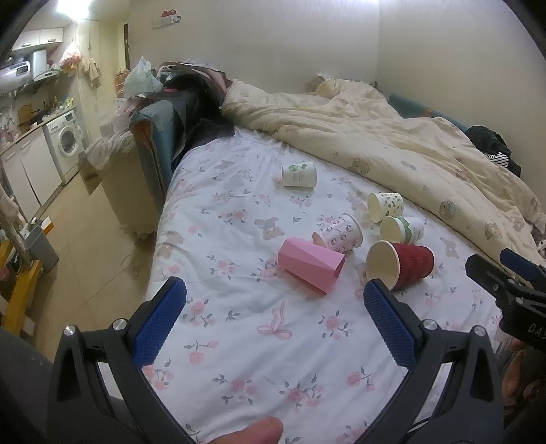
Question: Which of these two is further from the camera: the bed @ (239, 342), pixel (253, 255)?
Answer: Pixel (253, 255)

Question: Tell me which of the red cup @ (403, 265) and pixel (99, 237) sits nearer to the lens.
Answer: The red cup @ (403, 265)

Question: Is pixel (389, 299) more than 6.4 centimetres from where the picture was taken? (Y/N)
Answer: Y

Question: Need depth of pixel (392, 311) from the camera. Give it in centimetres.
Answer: 7.4 centimetres

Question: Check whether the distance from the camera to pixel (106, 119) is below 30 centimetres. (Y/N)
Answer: N

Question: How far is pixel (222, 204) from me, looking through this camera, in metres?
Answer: 0.461 metres

